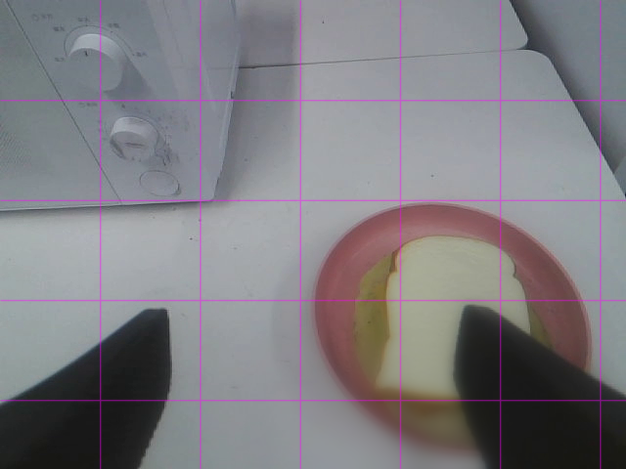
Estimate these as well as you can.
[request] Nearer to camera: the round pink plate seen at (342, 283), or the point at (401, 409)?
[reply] The point at (401, 409).
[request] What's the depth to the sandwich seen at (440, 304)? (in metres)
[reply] About 0.359 metres.
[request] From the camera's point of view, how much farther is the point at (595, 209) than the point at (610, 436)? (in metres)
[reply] About 0.401 metres.
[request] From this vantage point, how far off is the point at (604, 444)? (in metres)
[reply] About 0.066 metres.
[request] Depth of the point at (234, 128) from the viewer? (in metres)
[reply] About 0.576 metres.
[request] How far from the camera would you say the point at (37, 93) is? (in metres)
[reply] About 0.384 metres.
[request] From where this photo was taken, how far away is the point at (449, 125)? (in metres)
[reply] About 0.556 metres.
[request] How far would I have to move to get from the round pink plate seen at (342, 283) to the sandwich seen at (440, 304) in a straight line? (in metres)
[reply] About 0.093 metres.
